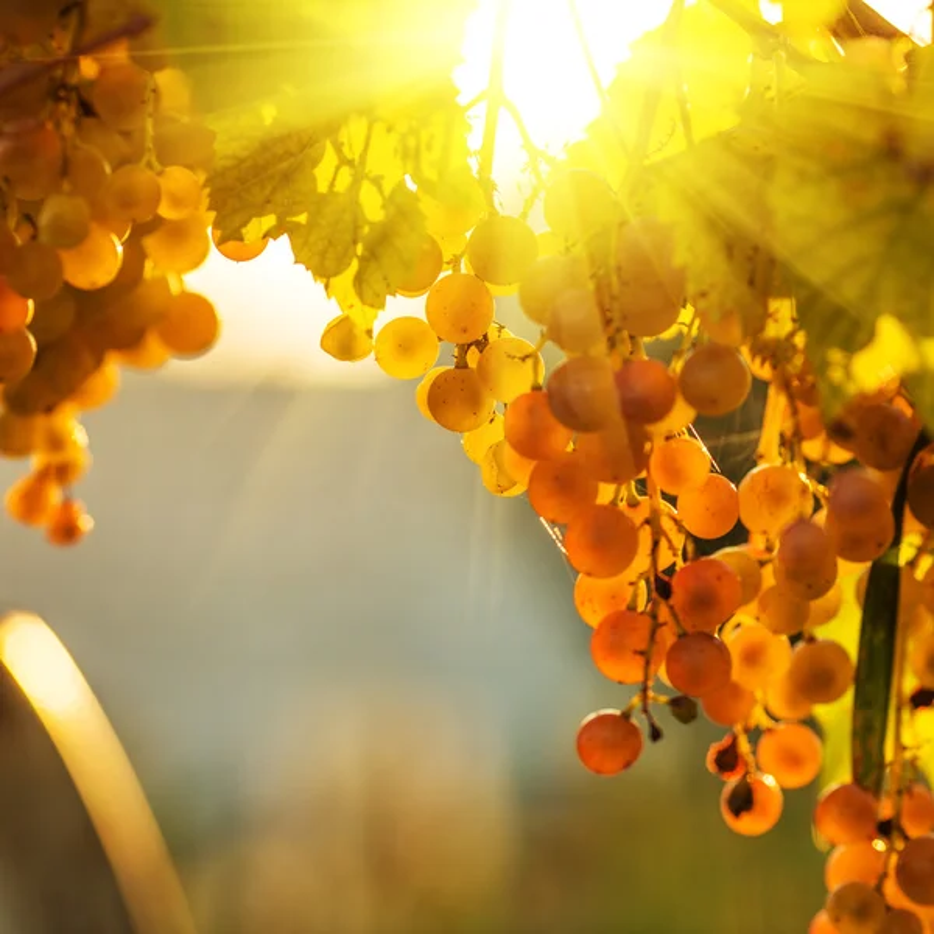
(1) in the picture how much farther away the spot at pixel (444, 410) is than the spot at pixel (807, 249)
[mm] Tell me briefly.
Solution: Around 60 millimetres, I think.
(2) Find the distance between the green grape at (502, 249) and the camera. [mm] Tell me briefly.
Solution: Somewhere near 376 millimetres.
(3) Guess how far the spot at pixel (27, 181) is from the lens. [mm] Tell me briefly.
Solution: Maybe 382 millimetres.
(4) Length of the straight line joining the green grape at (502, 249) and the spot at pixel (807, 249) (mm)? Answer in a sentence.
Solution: I get 68 millimetres.
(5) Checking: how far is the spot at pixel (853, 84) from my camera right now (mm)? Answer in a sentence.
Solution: I'd estimate 346 millimetres.
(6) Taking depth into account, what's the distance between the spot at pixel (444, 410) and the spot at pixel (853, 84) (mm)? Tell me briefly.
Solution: Roughly 116 millimetres in a straight line.
